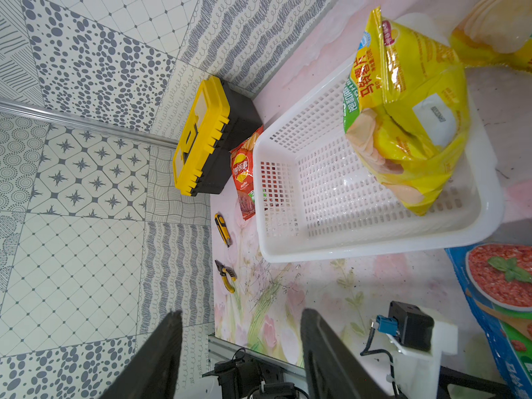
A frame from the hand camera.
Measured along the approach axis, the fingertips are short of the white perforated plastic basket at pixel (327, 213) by 0.330m.
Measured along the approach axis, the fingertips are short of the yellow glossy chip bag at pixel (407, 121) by 0.146m.
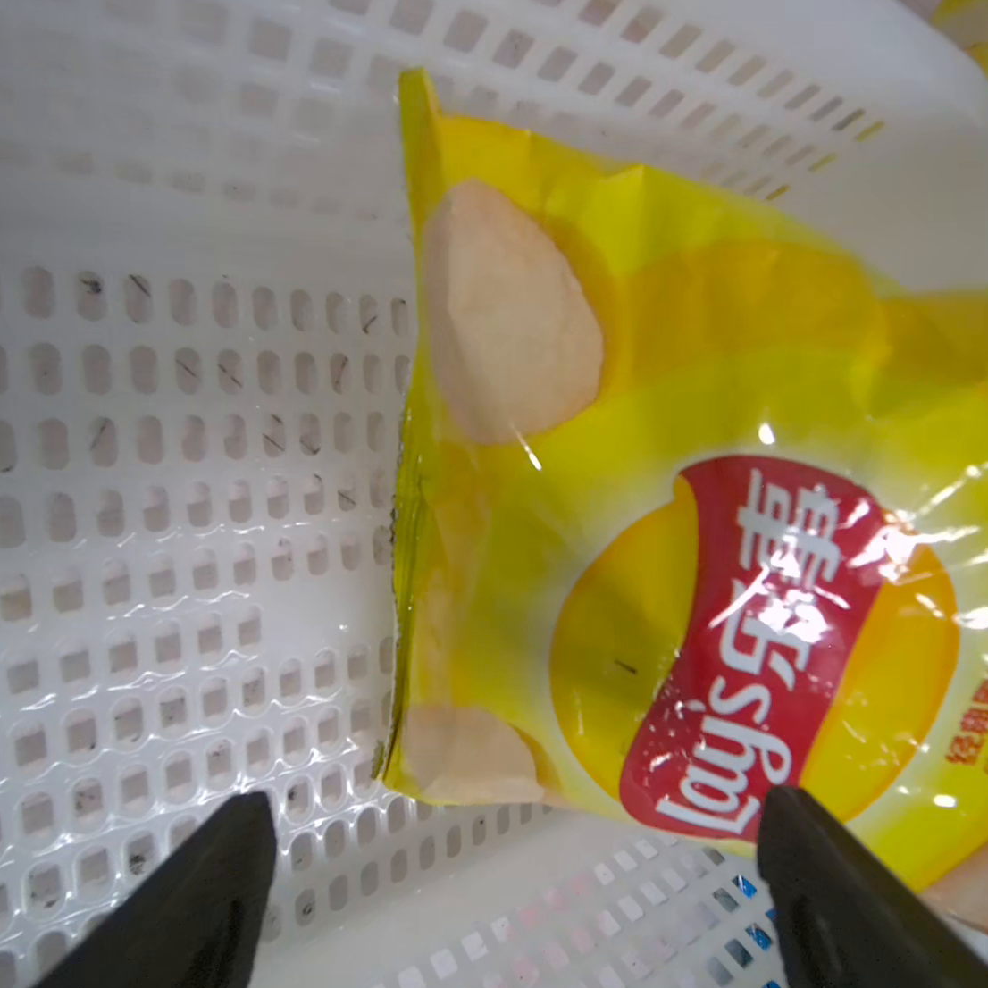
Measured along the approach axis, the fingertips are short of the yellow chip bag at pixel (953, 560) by 0.015m.
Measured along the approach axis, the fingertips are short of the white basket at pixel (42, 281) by 0.076m.
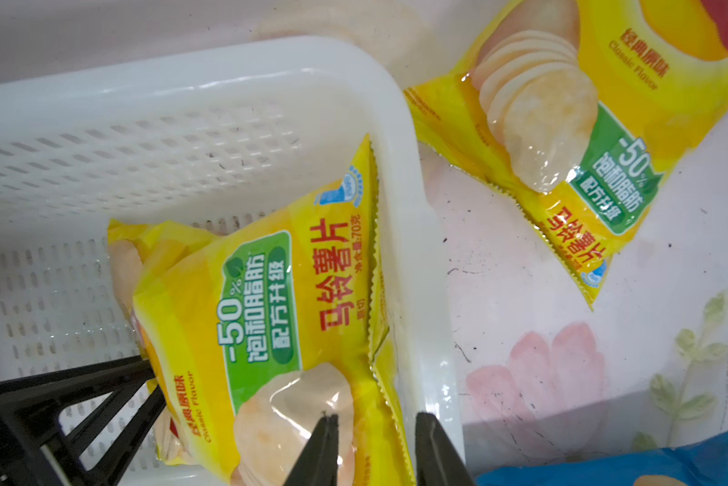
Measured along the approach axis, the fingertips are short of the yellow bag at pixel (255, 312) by 0.048m.
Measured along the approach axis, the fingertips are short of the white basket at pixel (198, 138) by 0.087m.
